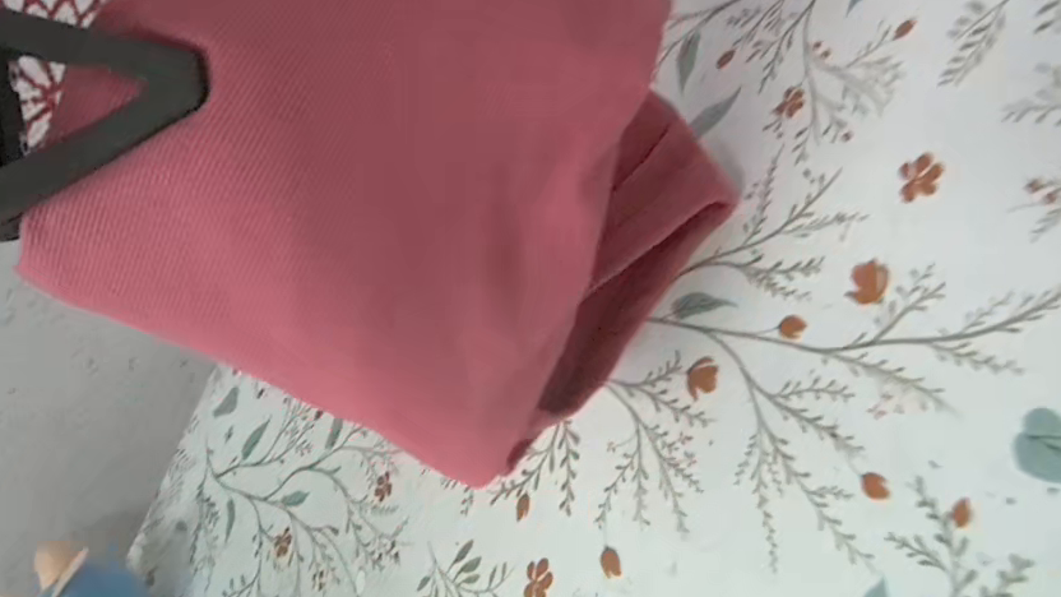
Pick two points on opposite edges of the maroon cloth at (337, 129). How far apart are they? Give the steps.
Real size ≈ 20.9 cm
Edge pixels: (98, 14), (664, 287)
Size in pixels = sqrt((664 - 98)^2 + (287 - 14)^2) = 628 px
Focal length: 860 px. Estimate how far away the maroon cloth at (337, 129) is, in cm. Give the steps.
Depth = focal length * real size / size in pixels = 860 * 20.9 / 628 = 28.6 cm
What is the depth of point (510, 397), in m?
0.270
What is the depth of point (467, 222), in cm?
26.5
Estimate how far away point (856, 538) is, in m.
0.275
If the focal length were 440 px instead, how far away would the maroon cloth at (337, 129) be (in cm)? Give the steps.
Depth = focal length * real size / size in pixels = 440 * 20.9 / 628 = 14.6 cm
